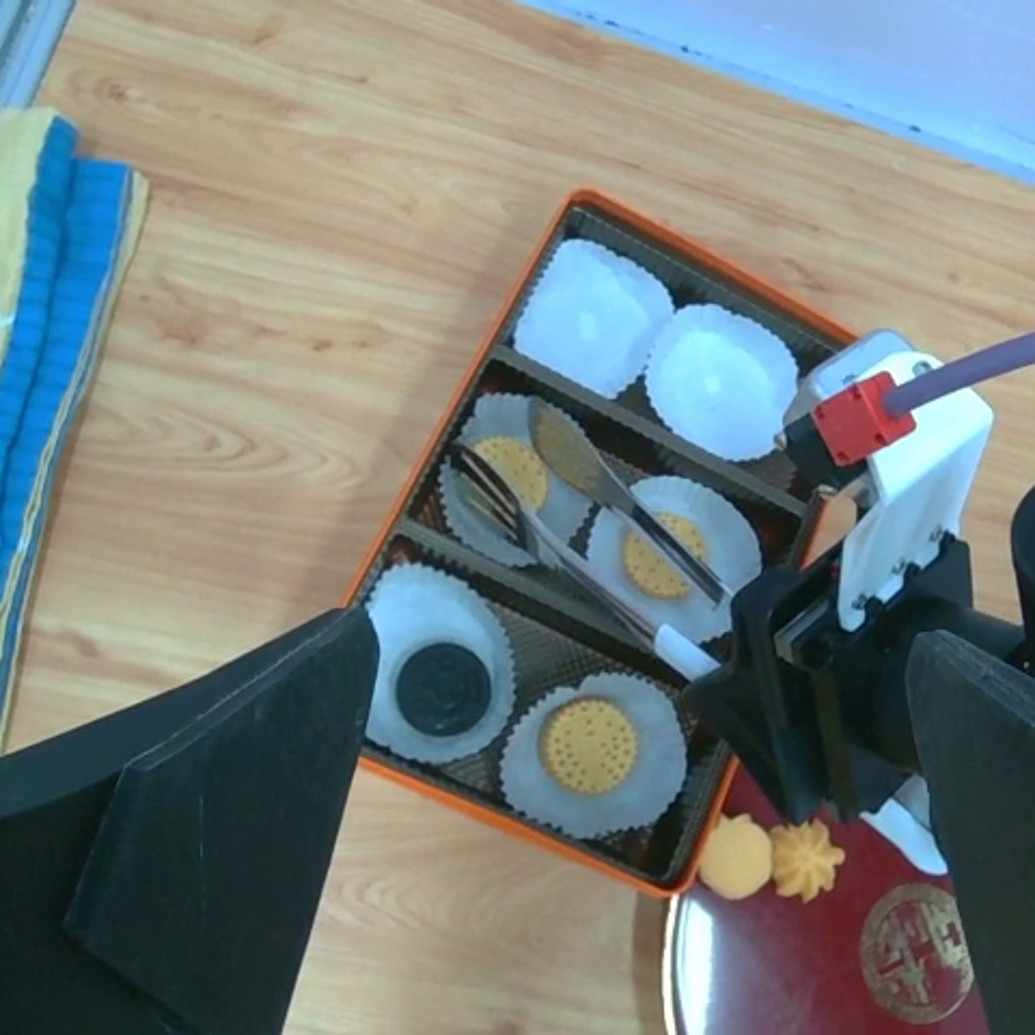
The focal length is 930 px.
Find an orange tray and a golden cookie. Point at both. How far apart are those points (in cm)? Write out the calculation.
Orange tray: pixel (570, 641), depth ~ 48.6 cm
Golden cookie: pixel (589, 734), depth ~ 47.4 cm
Difference in the image plane ~ 4.7 cm
Depth difference = 48.6 - 47.4 = 1.2 cm
Distance = sqrt(difference in the image plane**2 + depth difference**2) = sqrt(4.7**2 + 1.2**2) = 4.9 cm
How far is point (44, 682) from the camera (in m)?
0.425
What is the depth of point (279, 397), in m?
0.489
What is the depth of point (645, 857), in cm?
46.0
